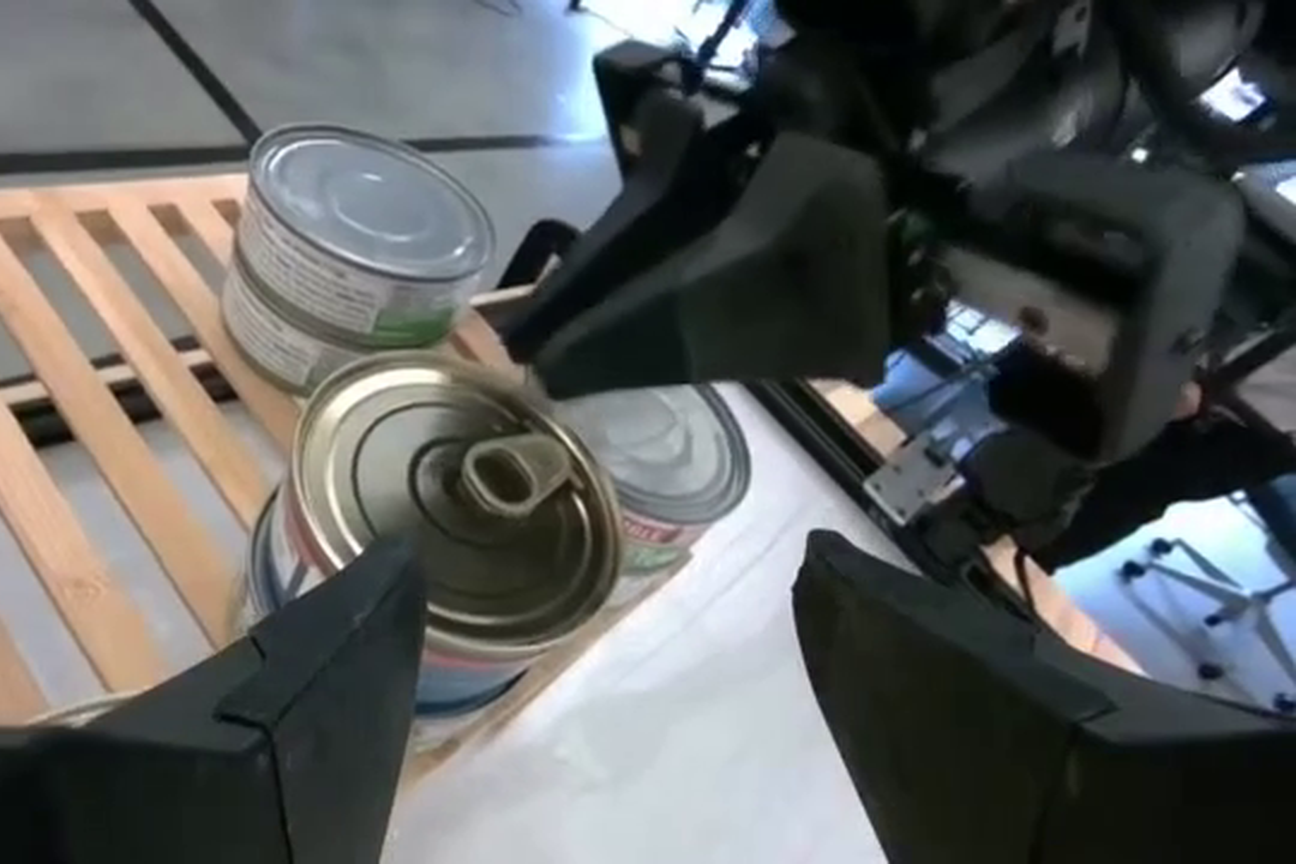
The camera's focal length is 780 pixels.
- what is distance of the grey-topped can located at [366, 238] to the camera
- 0.255 m
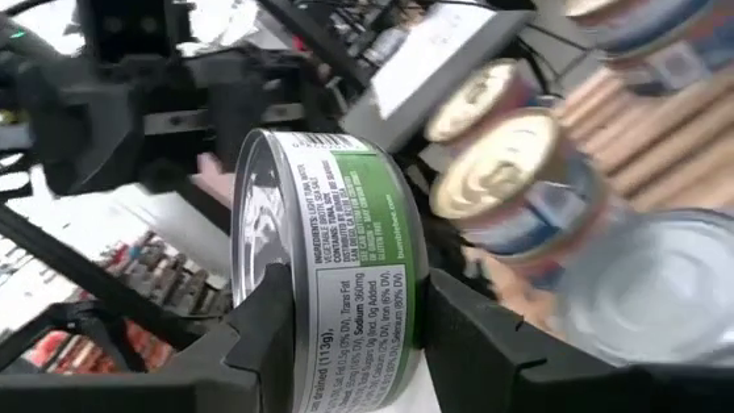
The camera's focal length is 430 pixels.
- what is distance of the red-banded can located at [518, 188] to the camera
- 0.226 m
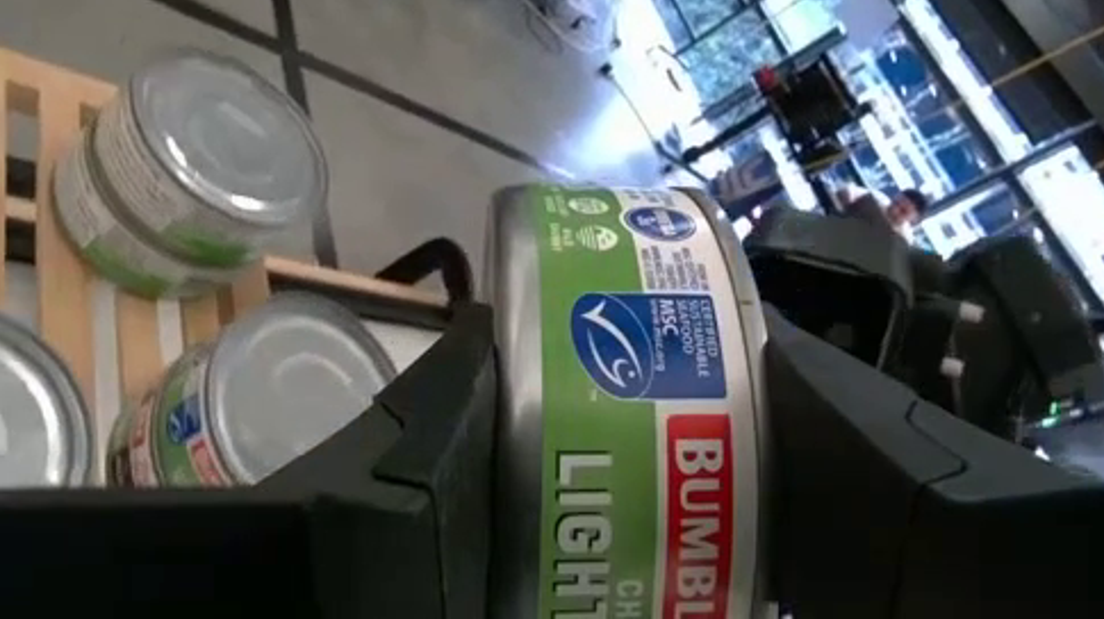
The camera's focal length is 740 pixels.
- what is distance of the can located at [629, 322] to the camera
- 0.091 m
